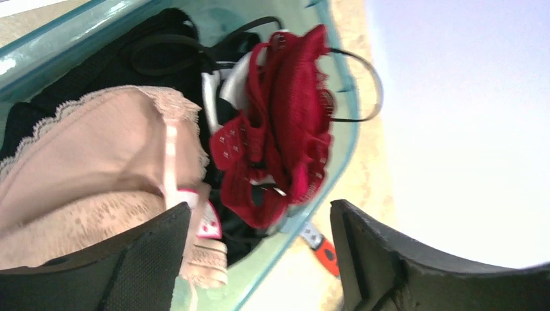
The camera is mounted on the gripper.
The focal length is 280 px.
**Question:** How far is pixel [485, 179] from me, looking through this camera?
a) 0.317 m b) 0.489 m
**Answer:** b

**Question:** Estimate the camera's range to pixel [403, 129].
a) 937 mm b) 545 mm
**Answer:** b

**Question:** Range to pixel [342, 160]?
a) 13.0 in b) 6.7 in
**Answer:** a

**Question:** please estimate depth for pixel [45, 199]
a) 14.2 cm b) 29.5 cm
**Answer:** a

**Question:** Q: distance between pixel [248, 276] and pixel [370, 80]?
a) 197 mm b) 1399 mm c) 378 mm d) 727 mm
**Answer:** c

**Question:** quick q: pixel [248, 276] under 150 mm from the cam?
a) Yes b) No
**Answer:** b

